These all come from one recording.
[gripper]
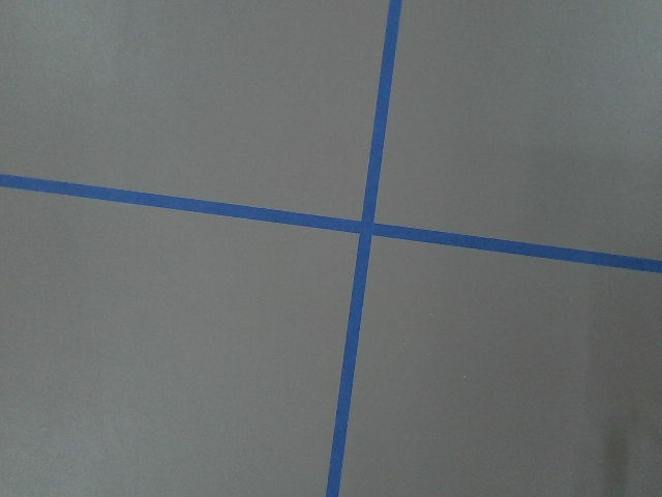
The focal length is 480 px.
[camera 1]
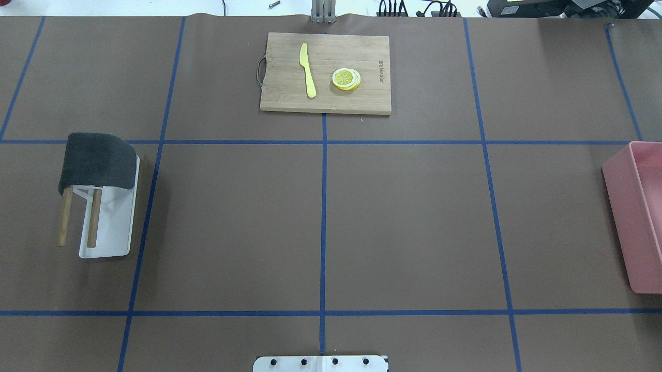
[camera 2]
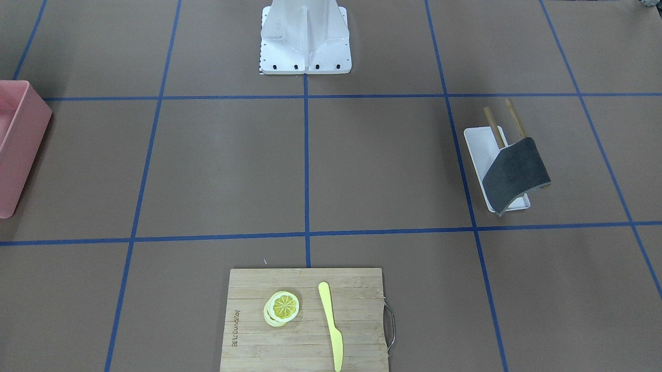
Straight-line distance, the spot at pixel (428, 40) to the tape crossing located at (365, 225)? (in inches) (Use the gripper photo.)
6.1

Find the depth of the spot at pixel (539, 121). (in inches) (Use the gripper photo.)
15.0

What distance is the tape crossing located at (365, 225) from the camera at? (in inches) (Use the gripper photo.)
14.8

